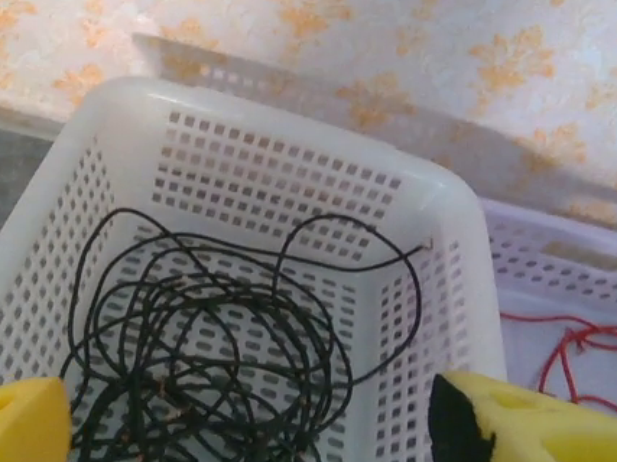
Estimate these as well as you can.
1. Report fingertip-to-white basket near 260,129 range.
roughly 29.3 cm
